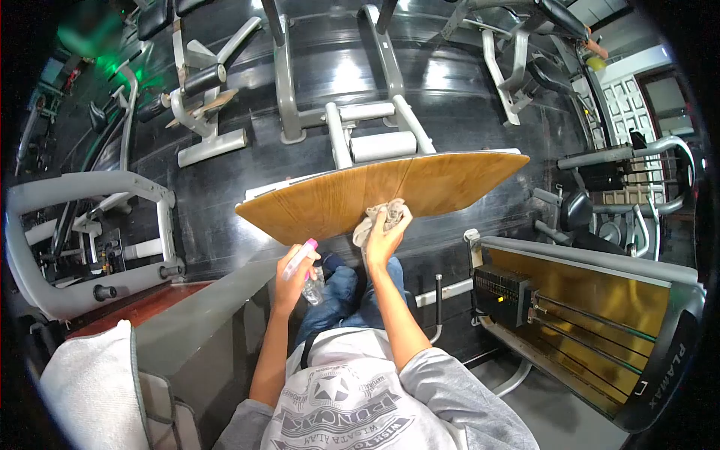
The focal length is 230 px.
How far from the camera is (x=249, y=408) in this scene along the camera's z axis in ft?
0.883

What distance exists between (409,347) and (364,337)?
4.52 inches

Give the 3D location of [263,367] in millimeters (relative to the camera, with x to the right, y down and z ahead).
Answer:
(-175, 250, 340)

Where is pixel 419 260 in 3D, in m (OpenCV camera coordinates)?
(0.366, 0.180, 1.358)

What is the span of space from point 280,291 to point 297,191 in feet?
0.578

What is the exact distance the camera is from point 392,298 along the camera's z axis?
16.74 inches

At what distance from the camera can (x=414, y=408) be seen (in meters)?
0.230

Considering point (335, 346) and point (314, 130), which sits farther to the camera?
point (314, 130)

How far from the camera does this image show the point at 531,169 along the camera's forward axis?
51.10 inches

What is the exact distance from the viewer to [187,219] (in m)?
1.161

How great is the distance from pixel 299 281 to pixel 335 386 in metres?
0.185

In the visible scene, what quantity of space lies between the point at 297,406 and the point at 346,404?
7.4 cm

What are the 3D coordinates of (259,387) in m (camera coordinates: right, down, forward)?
(-0.181, 0.285, 0.319)

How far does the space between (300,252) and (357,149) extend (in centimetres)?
24.4

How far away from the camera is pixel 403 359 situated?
1.222 ft

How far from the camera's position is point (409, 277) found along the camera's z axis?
1.414 metres

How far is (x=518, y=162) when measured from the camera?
0.381 metres

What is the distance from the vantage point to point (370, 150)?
18.41 inches

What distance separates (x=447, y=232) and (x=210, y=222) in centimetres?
143.9
